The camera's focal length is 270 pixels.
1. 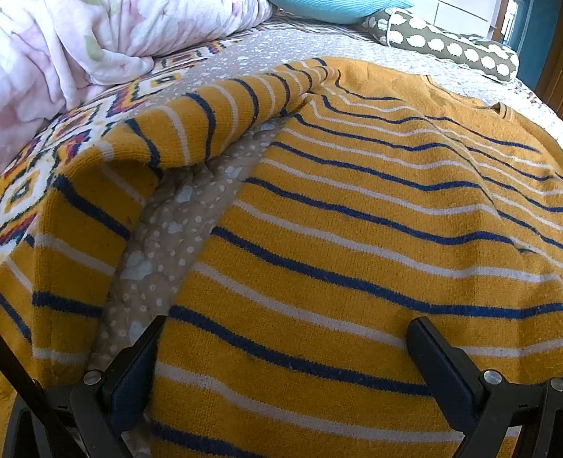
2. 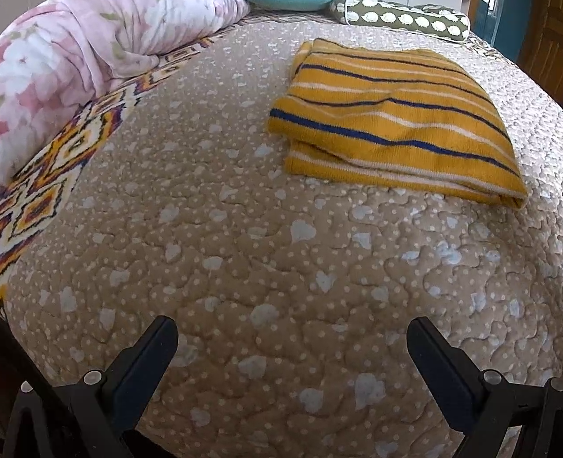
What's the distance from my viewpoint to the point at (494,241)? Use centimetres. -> Close to 15.1 cm.
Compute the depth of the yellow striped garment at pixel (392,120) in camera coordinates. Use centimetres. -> 17.3 cm.
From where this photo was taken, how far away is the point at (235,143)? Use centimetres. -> I'd estimate 23.3 cm.
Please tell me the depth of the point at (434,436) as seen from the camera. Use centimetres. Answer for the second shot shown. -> Depth: 8.9 cm.
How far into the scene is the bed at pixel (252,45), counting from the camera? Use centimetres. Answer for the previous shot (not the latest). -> 39.3 cm.
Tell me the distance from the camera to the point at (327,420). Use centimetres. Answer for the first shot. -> Estimated at 7.8 cm.
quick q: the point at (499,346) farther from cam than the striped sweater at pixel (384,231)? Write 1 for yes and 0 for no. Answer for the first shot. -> 0
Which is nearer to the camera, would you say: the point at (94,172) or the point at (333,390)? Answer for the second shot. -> The point at (333,390) is closest.
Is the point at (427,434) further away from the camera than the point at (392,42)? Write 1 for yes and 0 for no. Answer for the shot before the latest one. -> 0
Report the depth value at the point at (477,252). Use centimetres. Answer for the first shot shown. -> Approximately 10.9 cm.
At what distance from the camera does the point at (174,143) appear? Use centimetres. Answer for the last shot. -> I'd estimate 24.2 cm.
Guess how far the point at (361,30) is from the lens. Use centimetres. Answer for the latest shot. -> Estimated at 50.4 cm.
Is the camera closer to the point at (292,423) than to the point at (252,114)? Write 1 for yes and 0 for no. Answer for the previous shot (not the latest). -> 1
